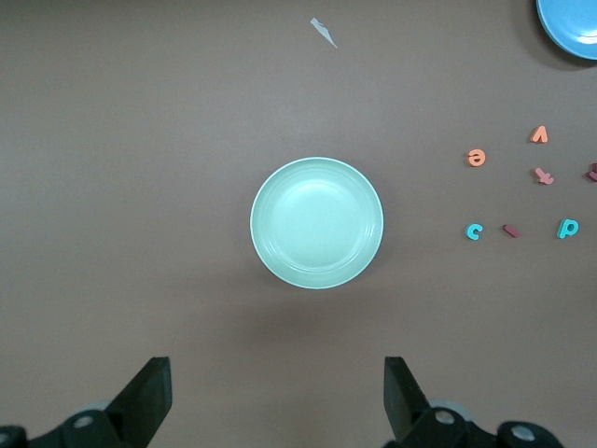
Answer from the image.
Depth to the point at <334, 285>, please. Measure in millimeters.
~547 millimeters
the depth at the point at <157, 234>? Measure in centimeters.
~56.1 centimeters
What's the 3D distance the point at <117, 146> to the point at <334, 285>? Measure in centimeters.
~39.0 centimeters
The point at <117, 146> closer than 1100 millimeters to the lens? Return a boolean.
true
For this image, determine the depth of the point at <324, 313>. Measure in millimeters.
~580 millimeters
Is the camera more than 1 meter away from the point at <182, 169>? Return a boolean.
false
